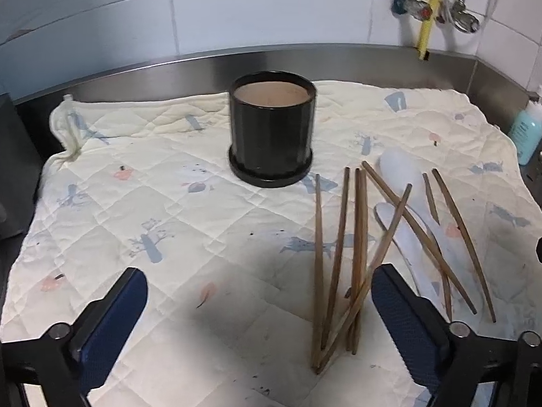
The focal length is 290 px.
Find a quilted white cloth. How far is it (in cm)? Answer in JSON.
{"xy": [211, 384], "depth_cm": 19.9}
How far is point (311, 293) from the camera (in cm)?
26.1
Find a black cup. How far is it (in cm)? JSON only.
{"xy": [267, 108], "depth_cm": 29.2}
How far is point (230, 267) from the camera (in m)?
0.282
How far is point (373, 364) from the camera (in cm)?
20.4
